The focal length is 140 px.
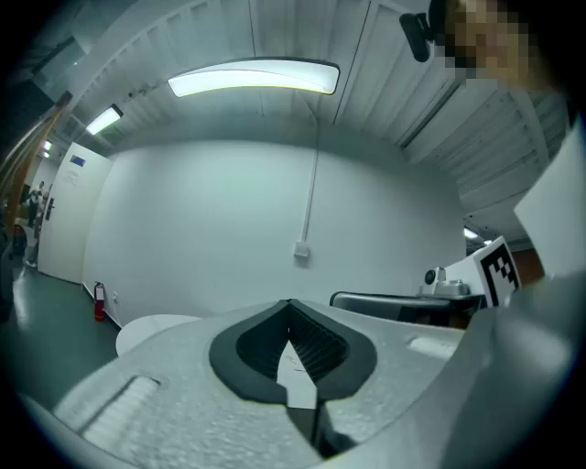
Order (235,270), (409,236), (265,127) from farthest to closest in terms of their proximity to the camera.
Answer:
(265,127) → (409,236) → (235,270)

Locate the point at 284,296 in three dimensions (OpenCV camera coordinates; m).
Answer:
(-0.051, 0.422, 0.864)

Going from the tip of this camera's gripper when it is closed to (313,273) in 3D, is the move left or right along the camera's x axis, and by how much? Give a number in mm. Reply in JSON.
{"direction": "right", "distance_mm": 138}

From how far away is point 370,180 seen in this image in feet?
3.546

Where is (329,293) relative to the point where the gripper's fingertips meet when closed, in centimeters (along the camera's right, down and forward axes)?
(24.7, 36.7, 77.6)

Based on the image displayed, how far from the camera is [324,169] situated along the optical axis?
1.071 m

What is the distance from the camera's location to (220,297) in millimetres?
830

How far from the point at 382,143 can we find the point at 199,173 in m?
1.850

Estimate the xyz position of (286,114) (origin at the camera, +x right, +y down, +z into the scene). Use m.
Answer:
(-0.059, -1.203, 1.153)

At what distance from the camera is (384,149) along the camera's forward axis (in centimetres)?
117.6

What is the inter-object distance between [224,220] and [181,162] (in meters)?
0.818

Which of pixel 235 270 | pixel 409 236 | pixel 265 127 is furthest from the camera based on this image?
pixel 265 127

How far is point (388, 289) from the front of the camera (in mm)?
915

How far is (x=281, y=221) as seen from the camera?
965mm

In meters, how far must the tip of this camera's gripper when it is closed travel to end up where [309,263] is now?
0.832

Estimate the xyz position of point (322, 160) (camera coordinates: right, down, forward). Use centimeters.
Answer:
(26.2, -61.1, 108.7)

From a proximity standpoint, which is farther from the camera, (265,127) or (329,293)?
(265,127)

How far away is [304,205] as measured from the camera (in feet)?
3.270

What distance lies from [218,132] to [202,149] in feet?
0.826

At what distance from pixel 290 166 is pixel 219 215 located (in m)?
0.678

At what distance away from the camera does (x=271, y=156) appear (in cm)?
107.5

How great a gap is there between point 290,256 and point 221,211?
0.610 metres

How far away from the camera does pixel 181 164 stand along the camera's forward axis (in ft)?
3.383

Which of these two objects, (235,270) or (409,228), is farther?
(409,228)

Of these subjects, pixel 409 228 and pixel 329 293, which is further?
pixel 409 228

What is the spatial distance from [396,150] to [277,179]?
4.494 ft

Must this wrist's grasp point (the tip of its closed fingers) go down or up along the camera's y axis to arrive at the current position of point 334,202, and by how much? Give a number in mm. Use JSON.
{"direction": "up", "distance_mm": 279}
